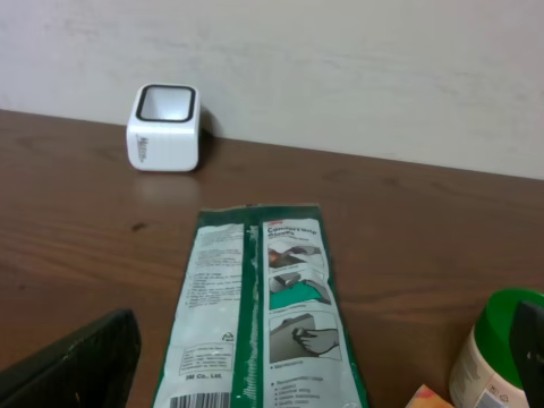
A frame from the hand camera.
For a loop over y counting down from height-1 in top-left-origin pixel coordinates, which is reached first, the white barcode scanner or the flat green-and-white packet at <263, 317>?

The flat green-and-white packet

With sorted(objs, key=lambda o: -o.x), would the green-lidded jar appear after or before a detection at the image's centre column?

Before

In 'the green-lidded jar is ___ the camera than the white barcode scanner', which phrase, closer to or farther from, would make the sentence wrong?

Farther from

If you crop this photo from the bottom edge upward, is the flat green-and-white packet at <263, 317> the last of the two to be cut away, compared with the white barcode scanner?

No

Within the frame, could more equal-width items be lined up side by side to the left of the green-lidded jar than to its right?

Yes

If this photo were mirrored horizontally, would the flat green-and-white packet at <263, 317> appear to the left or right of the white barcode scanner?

Left

